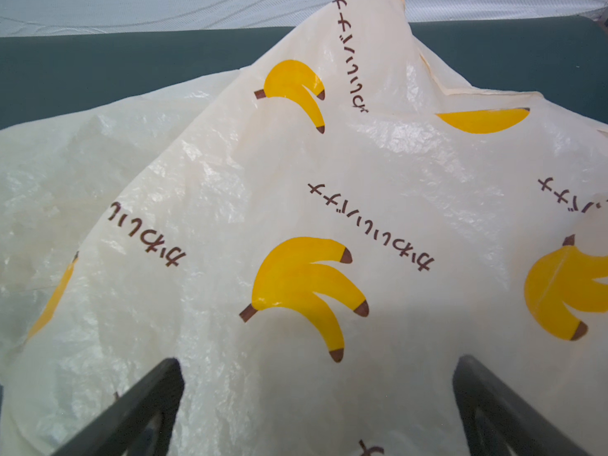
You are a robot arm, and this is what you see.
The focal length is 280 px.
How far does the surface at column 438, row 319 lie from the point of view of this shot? About 15.6 centimetres
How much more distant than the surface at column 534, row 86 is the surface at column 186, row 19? About 12.7 centimetres
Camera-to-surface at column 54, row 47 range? About 38.1 centimetres
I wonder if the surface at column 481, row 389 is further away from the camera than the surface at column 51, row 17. No
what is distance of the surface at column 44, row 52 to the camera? About 37.6 centimetres
